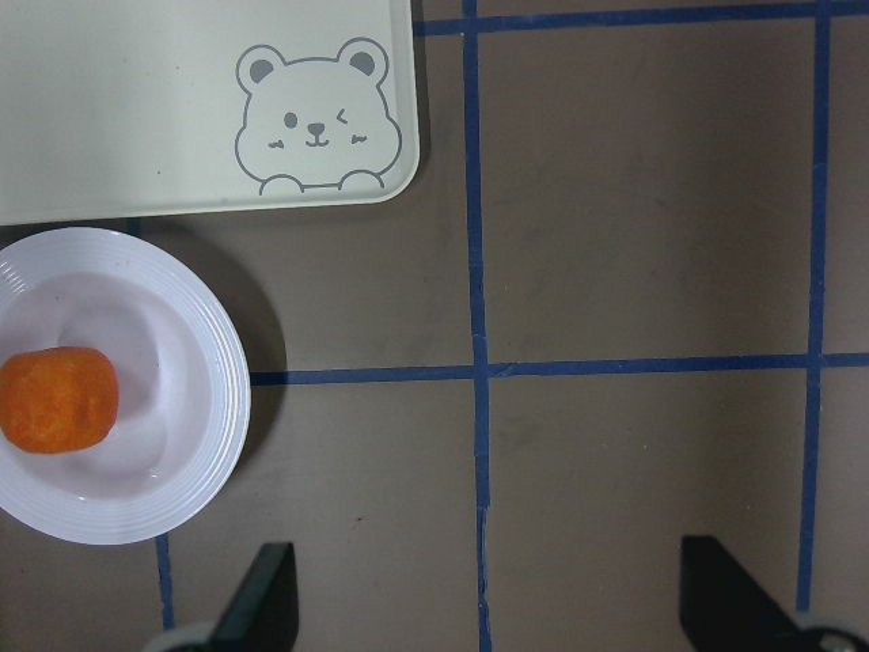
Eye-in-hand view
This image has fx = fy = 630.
Operator: Looking at the image, is the orange situated on the gripper's left or right?
Robot: left
